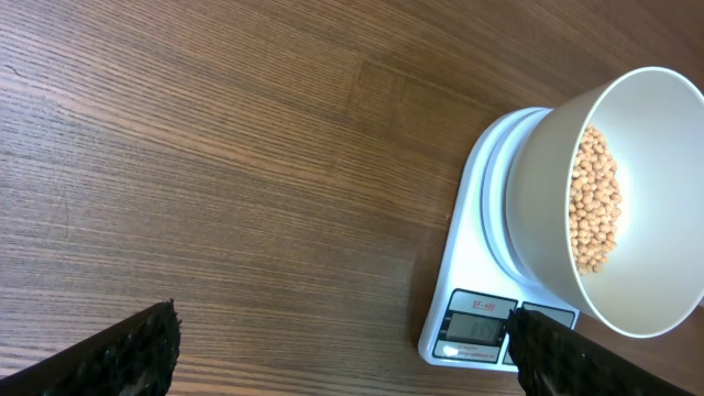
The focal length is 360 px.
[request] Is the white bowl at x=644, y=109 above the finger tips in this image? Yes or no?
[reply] Yes.
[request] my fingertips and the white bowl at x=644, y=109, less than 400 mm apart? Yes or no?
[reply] Yes.
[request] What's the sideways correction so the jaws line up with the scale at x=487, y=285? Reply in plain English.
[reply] Relative to the jaws, the side-to-side position of the scale is 103 mm to the right.
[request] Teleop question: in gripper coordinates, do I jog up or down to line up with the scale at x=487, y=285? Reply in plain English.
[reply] For pointing at the scale at x=487, y=285, the required vertical shift in the gripper's frame is down.
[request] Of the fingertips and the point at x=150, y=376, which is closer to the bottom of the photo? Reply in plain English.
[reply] The point at x=150, y=376 is nearer the bottom of the photo than the fingertips.
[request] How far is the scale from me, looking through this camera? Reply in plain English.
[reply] The z-distance from the camera to the scale is 271 mm.
